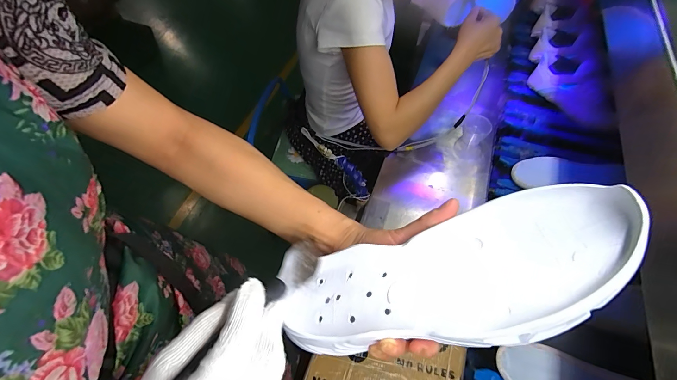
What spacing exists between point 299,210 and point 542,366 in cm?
48.0

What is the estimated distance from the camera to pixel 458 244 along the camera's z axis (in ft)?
0.849

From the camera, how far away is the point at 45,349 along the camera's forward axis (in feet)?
0.557

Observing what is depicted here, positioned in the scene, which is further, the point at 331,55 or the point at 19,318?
the point at 331,55

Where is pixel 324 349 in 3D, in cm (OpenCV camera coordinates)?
(-1.1, 12.9, 26.1)

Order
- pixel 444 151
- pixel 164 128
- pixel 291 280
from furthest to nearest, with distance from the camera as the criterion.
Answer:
pixel 444 151 → pixel 164 128 → pixel 291 280

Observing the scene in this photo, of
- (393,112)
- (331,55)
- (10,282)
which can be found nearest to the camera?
(10,282)

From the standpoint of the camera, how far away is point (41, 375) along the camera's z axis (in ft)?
0.553

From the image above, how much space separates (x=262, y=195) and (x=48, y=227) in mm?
173

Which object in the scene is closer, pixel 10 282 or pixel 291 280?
pixel 10 282

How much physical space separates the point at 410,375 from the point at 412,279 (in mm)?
336

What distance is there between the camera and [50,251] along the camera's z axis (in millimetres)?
170

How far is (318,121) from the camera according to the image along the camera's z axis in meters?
0.877

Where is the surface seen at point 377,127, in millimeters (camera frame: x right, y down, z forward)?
(75, -121, 619)

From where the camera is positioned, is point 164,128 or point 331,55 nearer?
point 164,128

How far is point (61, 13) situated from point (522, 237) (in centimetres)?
35.5

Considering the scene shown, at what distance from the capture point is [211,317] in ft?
0.716

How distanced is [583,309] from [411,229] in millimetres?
124

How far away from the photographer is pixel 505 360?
53.3 centimetres

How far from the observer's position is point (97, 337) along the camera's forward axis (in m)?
0.211

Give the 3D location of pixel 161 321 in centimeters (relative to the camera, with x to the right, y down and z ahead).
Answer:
(-16.6, 12.4, 30.2)

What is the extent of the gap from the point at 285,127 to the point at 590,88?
33.26 inches

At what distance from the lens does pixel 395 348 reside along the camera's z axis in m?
0.231
